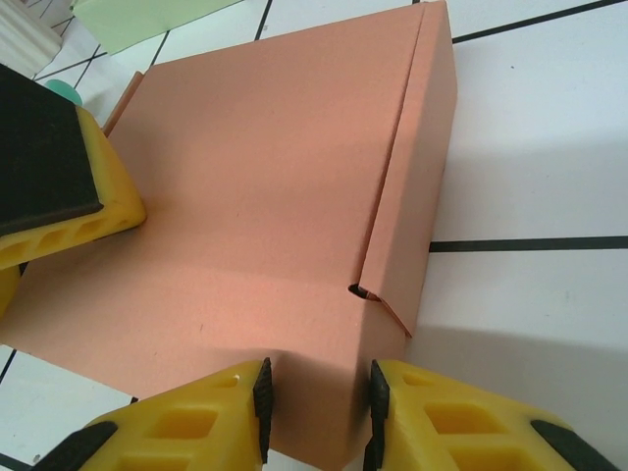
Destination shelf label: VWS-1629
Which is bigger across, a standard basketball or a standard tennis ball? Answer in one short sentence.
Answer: A standard basketball is bigger across than a tennis ball.
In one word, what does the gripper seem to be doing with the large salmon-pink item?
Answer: Grasping
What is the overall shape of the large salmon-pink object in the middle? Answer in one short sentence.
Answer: It is a flat rectangular block shape.
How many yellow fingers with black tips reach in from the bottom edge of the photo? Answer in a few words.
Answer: Two yellow fingers
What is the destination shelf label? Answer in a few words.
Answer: VWS-1629
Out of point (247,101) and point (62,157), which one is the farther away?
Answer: Point (247,101).
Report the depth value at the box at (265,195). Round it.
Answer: 5 inches.
